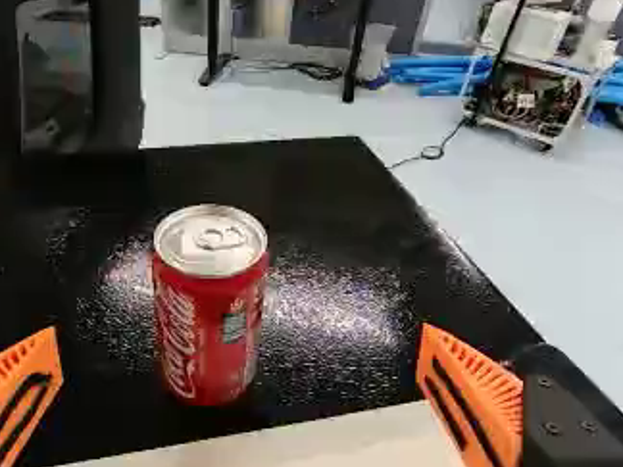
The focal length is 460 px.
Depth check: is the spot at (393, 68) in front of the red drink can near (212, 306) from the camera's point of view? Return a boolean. False
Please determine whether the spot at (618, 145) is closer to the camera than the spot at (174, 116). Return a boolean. False
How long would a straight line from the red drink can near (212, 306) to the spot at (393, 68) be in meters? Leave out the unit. 3.16
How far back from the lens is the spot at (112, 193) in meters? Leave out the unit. 0.41
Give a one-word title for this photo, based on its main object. Can
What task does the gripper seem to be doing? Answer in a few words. Reaching to pick up a drink
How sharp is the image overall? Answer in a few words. Slightly blurry and low resolution
